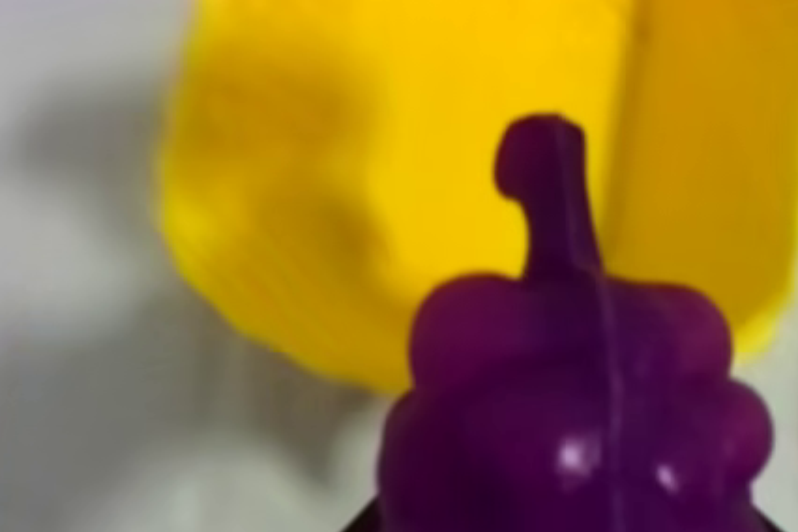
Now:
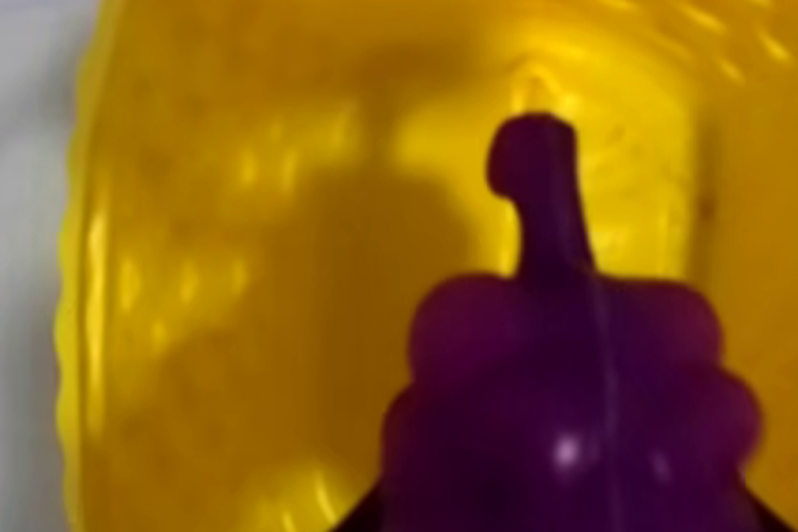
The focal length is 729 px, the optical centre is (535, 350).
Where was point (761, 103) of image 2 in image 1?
out of view
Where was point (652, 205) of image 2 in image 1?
[602, 27]
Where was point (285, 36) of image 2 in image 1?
out of view
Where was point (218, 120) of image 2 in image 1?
out of view
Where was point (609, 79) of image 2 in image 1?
out of view
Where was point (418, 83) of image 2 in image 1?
out of view
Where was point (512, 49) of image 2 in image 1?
out of view
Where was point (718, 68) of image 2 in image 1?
out of view
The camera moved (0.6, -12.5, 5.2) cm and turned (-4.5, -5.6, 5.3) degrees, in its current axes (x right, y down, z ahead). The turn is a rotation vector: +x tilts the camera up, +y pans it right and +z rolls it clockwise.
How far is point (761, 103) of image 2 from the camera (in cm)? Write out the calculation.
Same point in image 1: out of view, so can't triangulate
Estimated depth ≈ 20.5 cm
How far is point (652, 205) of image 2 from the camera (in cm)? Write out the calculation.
Same point in image 1: (602, 27)
Lens distortion: too large to triangulate
Estimated depth ≈ 23.6 cm
